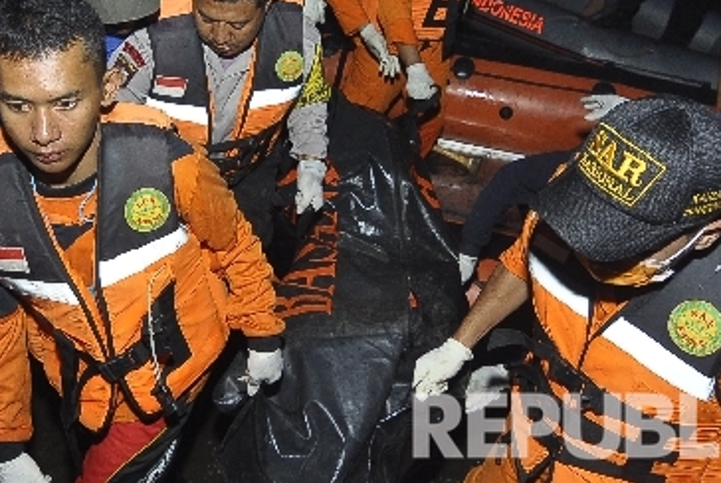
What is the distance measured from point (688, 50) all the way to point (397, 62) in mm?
3209

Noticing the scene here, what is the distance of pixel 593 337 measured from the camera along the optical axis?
2452mm

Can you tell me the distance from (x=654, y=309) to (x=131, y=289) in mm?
1420

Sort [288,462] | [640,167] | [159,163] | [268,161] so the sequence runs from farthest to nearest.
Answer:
[268,161]
[288,462]
[159,163]
[640,167]

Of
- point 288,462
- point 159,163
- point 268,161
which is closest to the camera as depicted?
point 159,163

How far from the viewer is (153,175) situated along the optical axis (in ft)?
7.87

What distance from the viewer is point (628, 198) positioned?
6.52 ft

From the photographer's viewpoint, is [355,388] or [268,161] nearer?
[355,388]

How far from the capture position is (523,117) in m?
5.13

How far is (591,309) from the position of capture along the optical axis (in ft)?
7.98

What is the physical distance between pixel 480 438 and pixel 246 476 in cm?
100

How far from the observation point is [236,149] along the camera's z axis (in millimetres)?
3483

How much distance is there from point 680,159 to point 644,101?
8.1 inches

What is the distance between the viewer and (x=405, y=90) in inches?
190

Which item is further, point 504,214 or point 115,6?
point 504,214

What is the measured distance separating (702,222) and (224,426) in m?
2.55

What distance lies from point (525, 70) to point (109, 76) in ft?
11.3

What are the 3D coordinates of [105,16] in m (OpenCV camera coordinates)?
(-0.93, -0.82, 3.06)

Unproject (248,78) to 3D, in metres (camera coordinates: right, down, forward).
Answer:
(-0.43, -0.63, 3.29)

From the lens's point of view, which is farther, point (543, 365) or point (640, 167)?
point (543, 365)

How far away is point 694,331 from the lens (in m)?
2.27

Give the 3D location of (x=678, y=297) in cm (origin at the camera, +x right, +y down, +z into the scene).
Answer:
(79, 13, 227)

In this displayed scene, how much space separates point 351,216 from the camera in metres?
3.56
